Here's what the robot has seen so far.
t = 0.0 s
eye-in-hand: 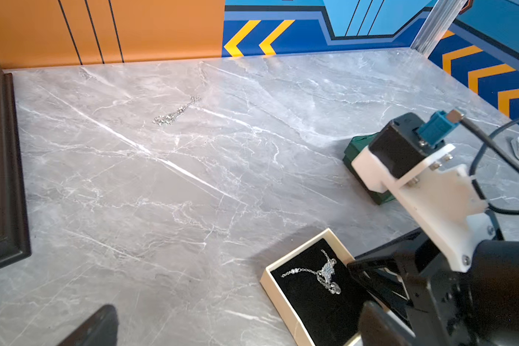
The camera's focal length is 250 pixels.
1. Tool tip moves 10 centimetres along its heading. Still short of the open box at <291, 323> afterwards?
nope
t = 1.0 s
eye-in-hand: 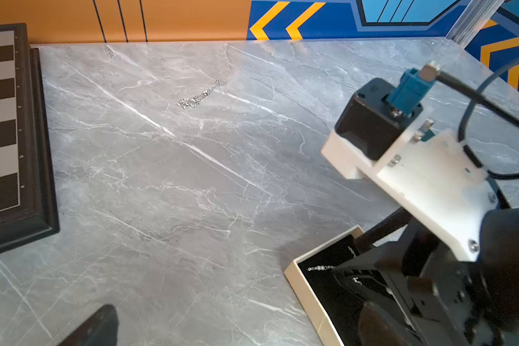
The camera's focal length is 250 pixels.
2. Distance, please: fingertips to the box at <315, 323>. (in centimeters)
15.9 centimetres
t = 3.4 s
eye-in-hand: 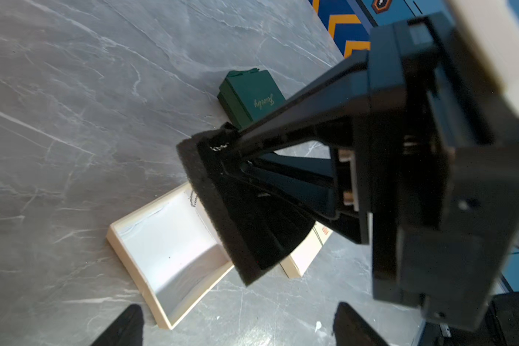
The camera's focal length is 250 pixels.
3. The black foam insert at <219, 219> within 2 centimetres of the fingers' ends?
nope
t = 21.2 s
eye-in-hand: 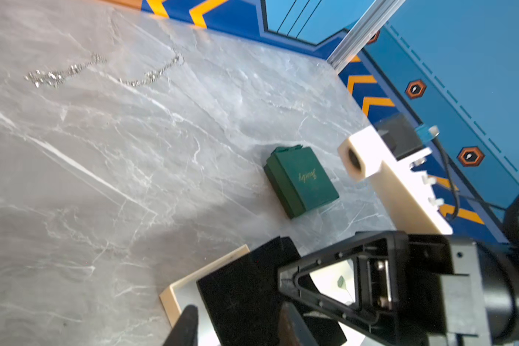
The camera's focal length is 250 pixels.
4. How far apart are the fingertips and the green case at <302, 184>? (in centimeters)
25.7 centimetres
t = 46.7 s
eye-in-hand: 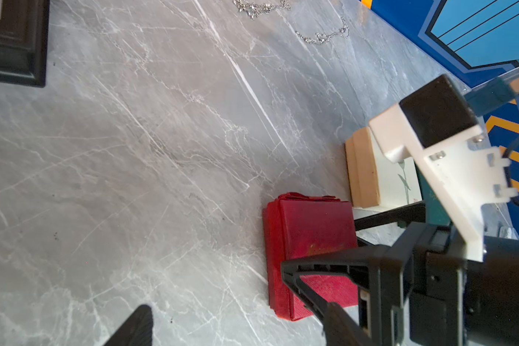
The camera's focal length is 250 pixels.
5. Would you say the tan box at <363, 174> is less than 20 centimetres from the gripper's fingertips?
nope
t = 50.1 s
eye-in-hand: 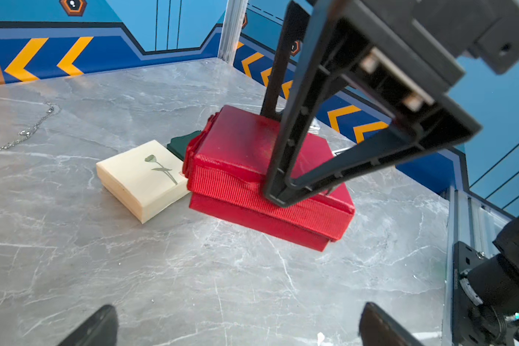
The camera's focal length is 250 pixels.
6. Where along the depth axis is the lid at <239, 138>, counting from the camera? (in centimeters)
14.4 centimetres
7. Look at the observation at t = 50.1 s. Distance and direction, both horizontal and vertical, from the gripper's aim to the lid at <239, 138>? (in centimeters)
left 0.1 centimetres; up 4.1 centimetres
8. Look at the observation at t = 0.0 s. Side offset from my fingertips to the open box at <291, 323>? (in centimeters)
right 4.6 centimetres
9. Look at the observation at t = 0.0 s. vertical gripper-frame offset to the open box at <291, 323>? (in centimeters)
down 12.2 centimetres
